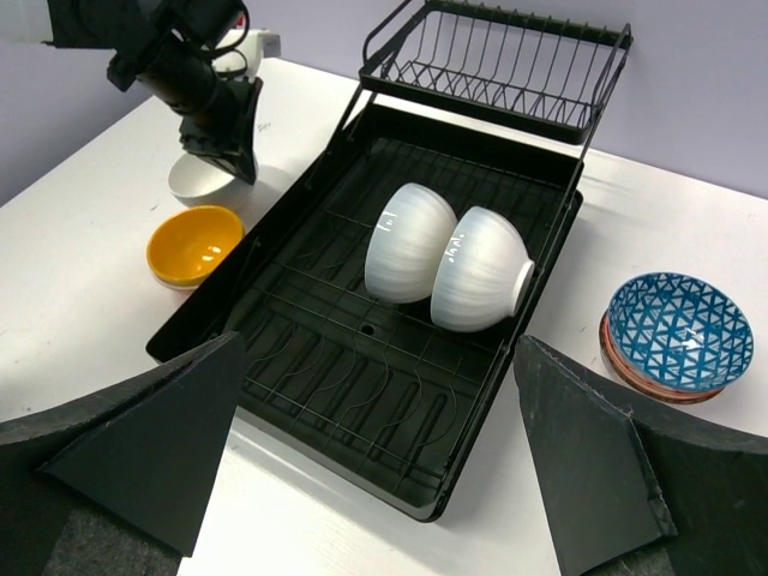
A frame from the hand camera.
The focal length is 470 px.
What advance is still needed to bring the fingertips level with the white bowl located at (486, 267)?

18.5 cm

does the gripper need to shift left to line up with the blue bowl located at (676, 327)
Answer yes or no.

No

Tell me the sideways offset of the white bowl located at (486, 267) relative to the end effector.

Right: 8.2 cm

my fingertips and the dish rack located at (382, 395): how far apart?

32.6 cm

Guess how far the blue bowl located at (676, 327) is from the lens.

46.0 cm

